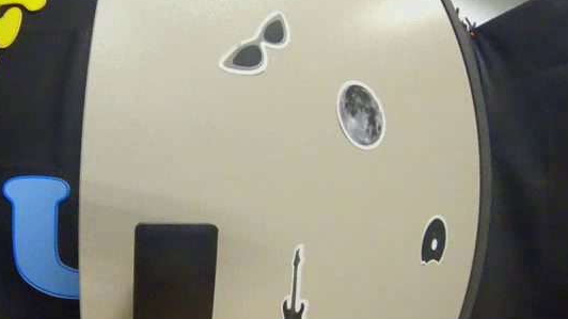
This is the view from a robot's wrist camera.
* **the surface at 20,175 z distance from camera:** 55.1 cm.
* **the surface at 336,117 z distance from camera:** 19.0 cm.
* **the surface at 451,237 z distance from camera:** 21.7 cm.
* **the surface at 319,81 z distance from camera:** 18.9 cm.
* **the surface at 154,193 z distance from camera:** 14.8 cm.
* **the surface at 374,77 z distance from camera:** 20.6 cm.
